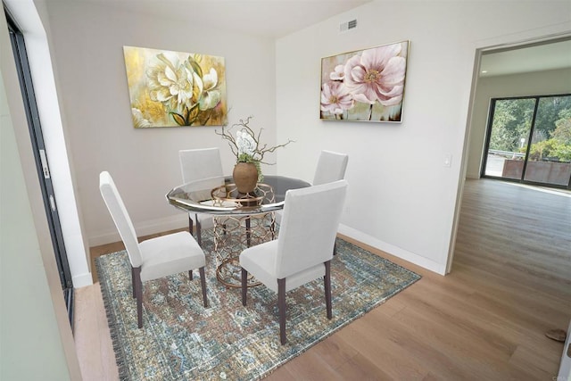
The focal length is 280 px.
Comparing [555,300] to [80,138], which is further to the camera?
[80,138]

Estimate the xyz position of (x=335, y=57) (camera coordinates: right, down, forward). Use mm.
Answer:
(588, -1550, 3246)

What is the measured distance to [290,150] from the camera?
13.9ft

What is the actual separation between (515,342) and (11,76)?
2824 mm

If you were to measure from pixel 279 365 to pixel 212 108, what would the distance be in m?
3.12

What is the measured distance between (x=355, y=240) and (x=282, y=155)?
1771mm

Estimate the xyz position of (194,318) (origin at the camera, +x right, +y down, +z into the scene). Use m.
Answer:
(-0.67, 0.94, 2.05)

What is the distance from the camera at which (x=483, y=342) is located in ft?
6.12

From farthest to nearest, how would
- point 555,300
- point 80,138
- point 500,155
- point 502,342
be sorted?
point 500,155, point 80,138, point 555,300, point 502,342

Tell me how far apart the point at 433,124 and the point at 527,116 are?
6.01 metres

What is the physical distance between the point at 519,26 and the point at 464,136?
2.71ft

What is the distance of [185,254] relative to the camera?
6.65 feet

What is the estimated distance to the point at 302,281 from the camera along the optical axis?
189cm

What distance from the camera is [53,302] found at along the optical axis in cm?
73

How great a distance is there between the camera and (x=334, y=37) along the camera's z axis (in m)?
3.30

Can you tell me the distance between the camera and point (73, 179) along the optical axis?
2.43 metres

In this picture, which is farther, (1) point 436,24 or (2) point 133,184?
(2) point 133,184

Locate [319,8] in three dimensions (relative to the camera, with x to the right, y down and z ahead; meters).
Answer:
(0.37, -1.96, 2.99)

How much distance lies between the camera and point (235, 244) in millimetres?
3250

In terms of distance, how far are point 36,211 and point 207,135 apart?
3246mm

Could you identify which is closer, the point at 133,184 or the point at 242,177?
the point at 242,177

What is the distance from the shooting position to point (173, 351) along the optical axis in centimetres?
176

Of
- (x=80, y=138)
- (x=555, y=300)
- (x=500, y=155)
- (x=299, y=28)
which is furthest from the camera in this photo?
(x=500, y=155)
